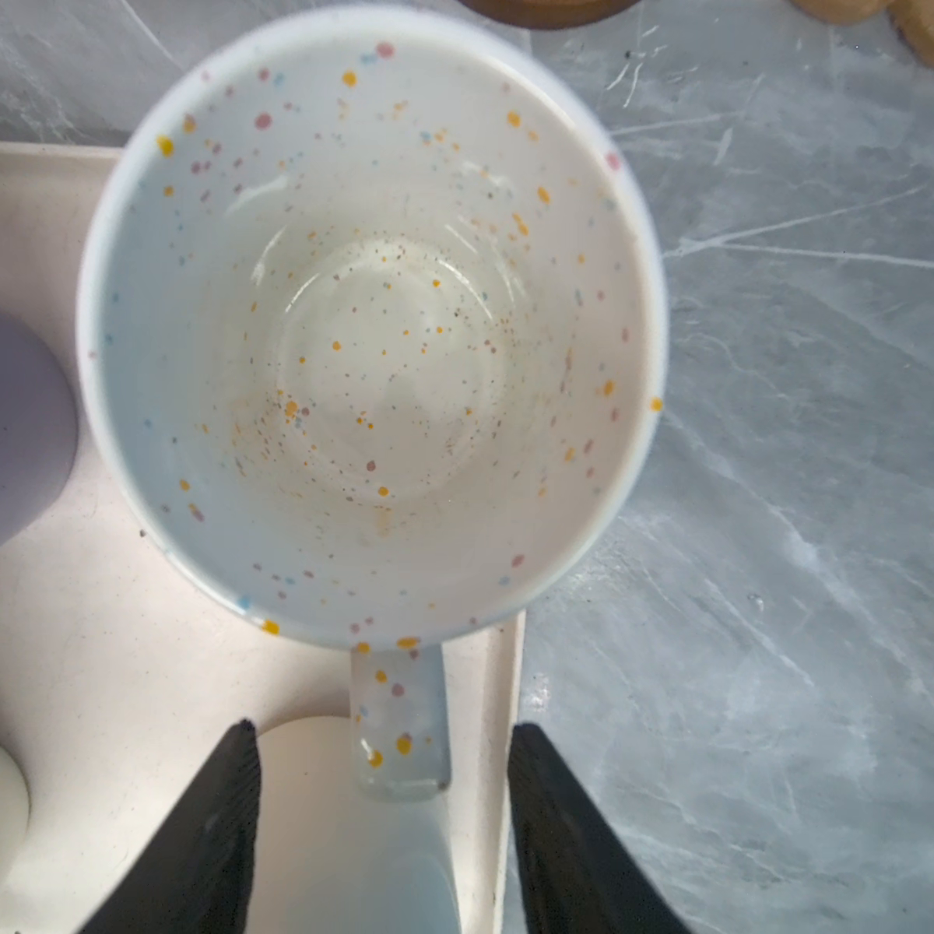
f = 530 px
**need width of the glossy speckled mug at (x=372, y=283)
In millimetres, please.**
Approximately 89 millimetres.

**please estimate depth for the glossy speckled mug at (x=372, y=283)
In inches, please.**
Approximately 6 inches.

